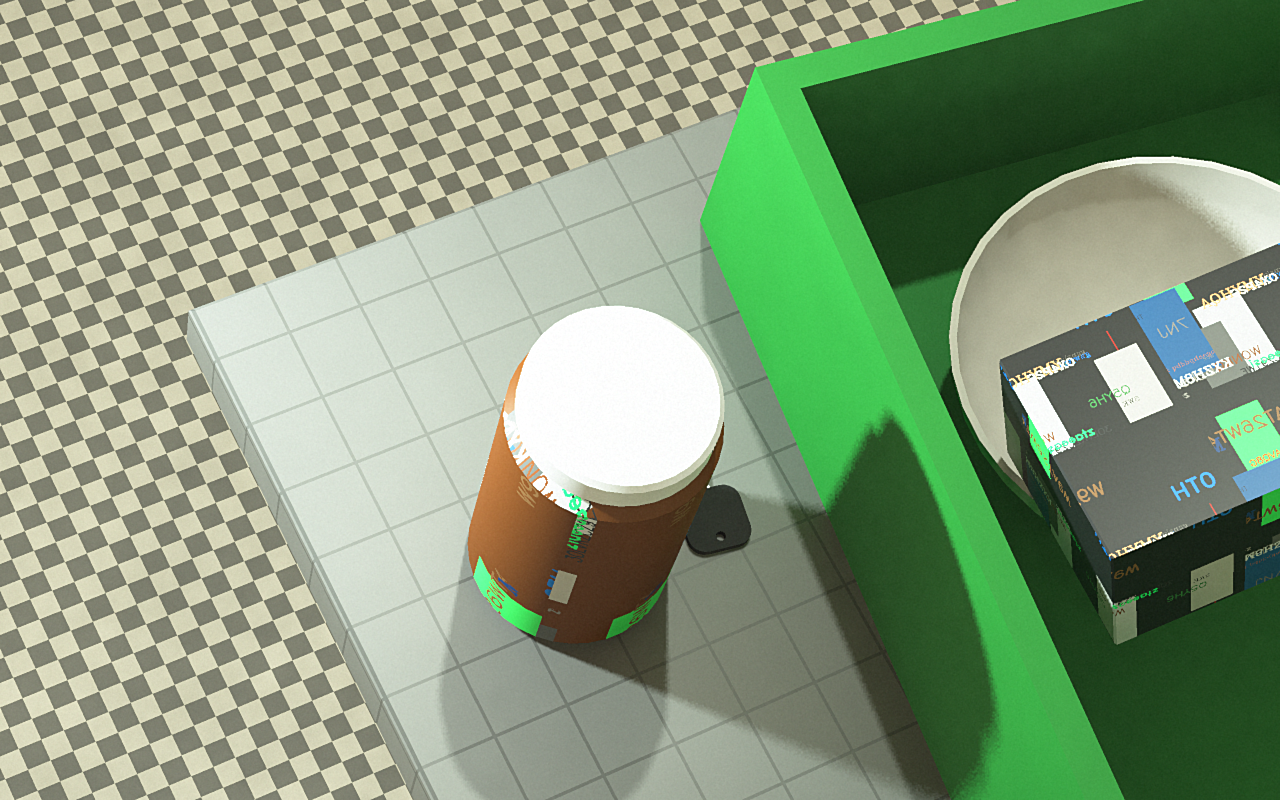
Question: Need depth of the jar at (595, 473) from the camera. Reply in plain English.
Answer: In camera coordinates, the jar at (595, 473) has a depth of 1.09m.

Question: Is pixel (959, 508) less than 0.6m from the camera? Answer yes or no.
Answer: no

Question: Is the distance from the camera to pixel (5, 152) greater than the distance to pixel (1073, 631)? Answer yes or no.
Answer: yes

